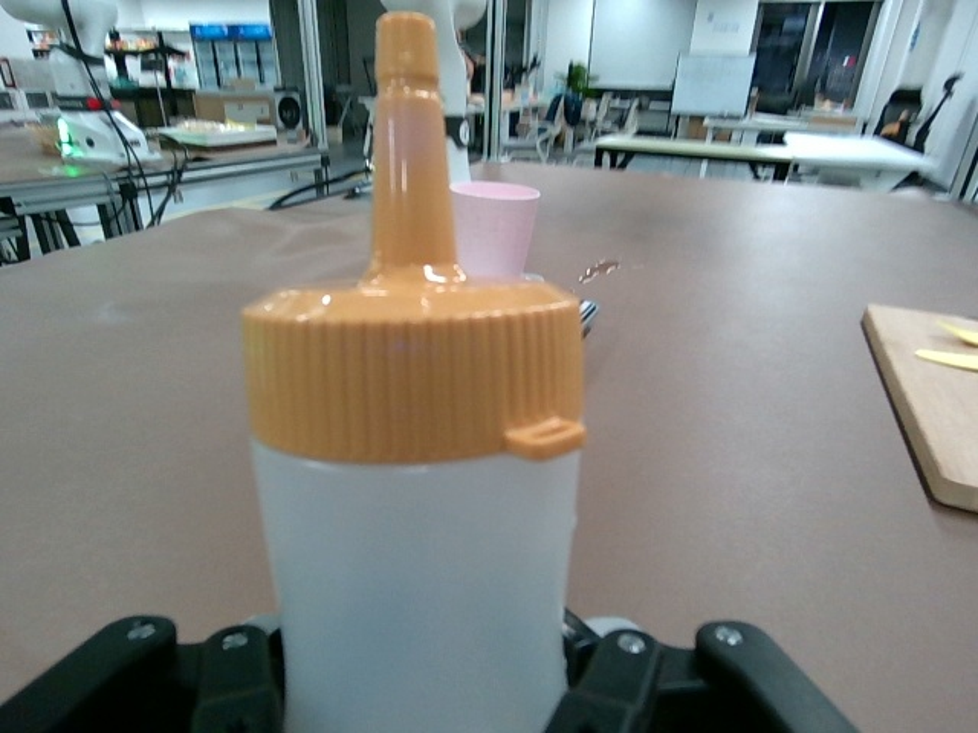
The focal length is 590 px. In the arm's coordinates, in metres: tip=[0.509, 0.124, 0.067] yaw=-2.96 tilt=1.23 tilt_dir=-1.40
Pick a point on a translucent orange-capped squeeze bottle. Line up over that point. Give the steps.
Translucent orange-capped squeeze bottle: pixel (416, 396)
Going straight down, the gripper lands: below the picture
Error right in the picture ≈ -0.001 m
Error up in the picture ≈ -0.057 m (as if seen from straight overhead; perspective puts the point's pixel above the landing spot)
Picture right, in the arm's axes = (cos(yaw), sin(yaw)) = (cos(-2.96), sin(-2.96)) = (-0.984, -0.181)
Picture up, in the arm's axes = (-sin(yaw), cos(yaw)) = (0.181, -0.984)
Move = error right · picture right + error up · picture up = -0.001 · (-0.984, -0.181) + (-0.057) · (0.181, -0.984) = (-0.009, 0.056) m
Target = tip + move = (0.509, 0.124) + (-0.009, 0.056) = (0.500, 0.180) m
Distance to move = √((-0.009)² + 0.056²) = 0.057 m
Lined up already (within 0.02 m)? 0.057 ≥ 0.02, so no
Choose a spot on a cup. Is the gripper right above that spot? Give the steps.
Cup: pixel (494, 213)
Going straight down, the gripper lands: below the picture
Error right in the picture ≈ 0.016 m
Error up in the picture ≈ 0.353 m
Picture right, in the arm's axes = (cos(yaw), sin(yaw)) = (cos(-2.96), sin(-2.96)) = (-0.984, -0.181)
Picture up, in the arm's axes = (-sin(yaw), cos(yaw)) = (0.181, -0.984)
Move = error right · picture right + error up · picture up = 0.016 · (-0.984, -0.181) + 0.353 · (0.181, -0.984) = (0.048, -0.350) m
Target = tip + move = (0.509, 0.124) + (0.048, -0.350) = (0.557, -0.226) m
Distance to move = √(0.048² + (-0.350)²) = 0.353 m
Lined up (within 0.02 m)? 0.353 ≥ 0.02, so no
